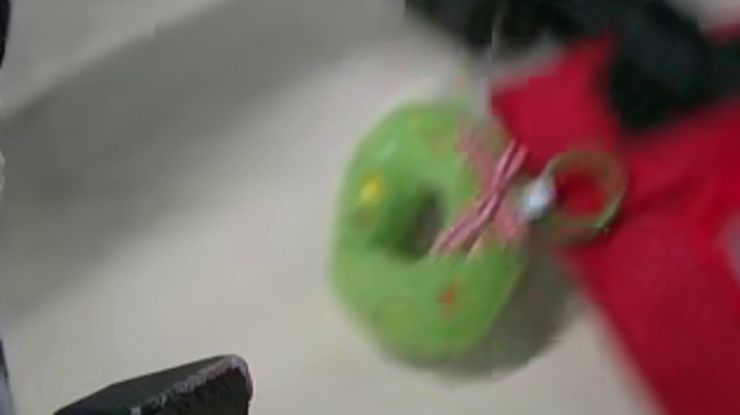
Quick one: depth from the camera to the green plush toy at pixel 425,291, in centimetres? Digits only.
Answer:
24.9
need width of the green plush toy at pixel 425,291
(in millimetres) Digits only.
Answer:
56
